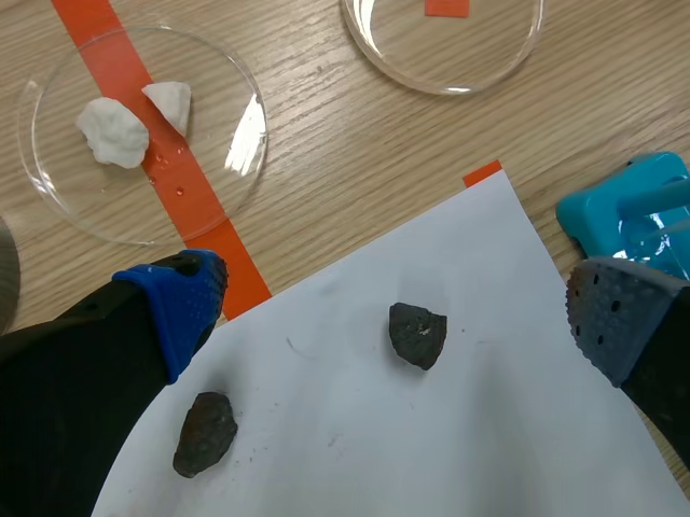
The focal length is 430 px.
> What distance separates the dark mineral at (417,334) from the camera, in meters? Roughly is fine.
0.16 meters
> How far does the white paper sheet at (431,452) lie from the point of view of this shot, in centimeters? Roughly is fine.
17 centimeters
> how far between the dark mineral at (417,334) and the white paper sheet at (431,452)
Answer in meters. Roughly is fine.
0.05 meters
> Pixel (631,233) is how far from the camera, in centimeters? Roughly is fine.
18 centimeters
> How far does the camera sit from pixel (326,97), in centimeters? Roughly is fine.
18 centimeters
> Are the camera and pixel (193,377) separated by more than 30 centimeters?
Nope
